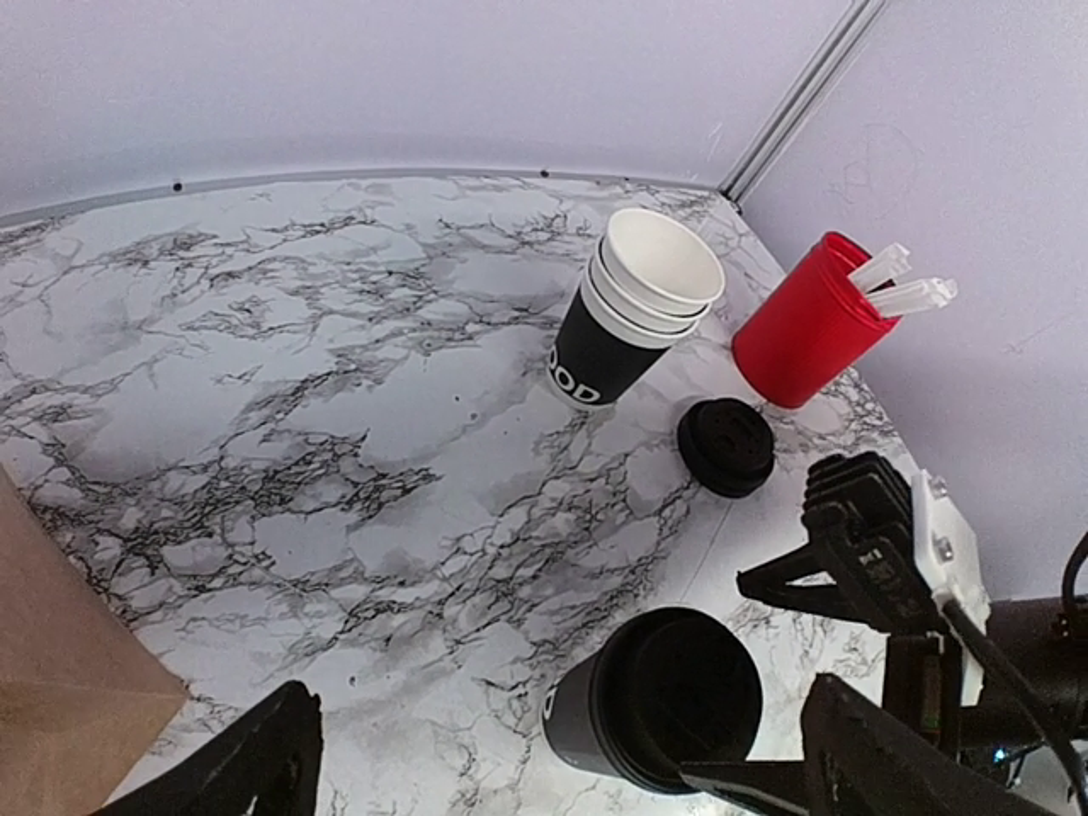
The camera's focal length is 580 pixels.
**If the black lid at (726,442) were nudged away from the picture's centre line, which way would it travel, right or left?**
right

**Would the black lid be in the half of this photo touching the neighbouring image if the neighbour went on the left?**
no

